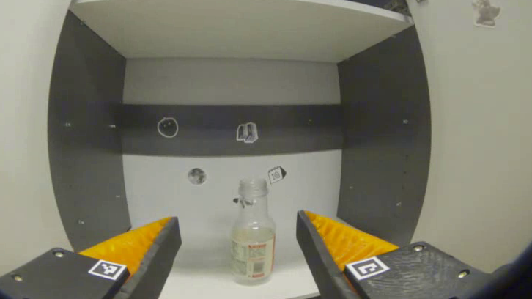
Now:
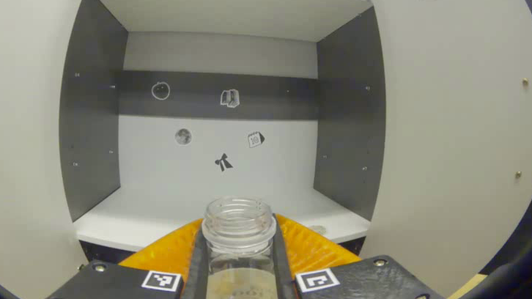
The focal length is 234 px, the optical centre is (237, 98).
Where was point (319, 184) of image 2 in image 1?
[344, 213]
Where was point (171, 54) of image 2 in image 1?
[177, 83]
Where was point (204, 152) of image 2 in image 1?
[221, 192]
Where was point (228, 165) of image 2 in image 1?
[248, 203]
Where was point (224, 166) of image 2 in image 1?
[244, 204]
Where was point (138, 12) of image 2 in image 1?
[134, 37]
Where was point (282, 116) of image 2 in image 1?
[305, 148]
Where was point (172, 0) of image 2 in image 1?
[176, 23]
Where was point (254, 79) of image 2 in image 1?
[272, 109]
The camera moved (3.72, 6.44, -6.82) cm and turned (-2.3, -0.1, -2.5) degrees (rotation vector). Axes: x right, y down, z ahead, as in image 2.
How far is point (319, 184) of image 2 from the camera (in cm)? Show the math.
Match in image 1: (344, 213)
Lens distortion: too large to triangulate
Estimated depth ≈ 54.9 cm
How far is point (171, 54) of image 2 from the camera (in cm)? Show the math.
Match in image 1: (177, 83)
Lens distortion: too large to triangulate
Estimated depth ≈ 57.5 cm
